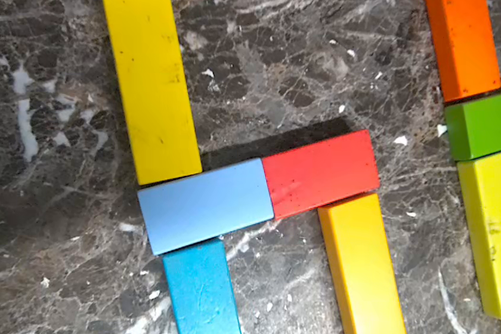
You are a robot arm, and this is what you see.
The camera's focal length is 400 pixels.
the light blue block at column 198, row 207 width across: 28 mm.
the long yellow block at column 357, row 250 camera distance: 207 mm.
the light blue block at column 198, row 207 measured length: 59 mm.
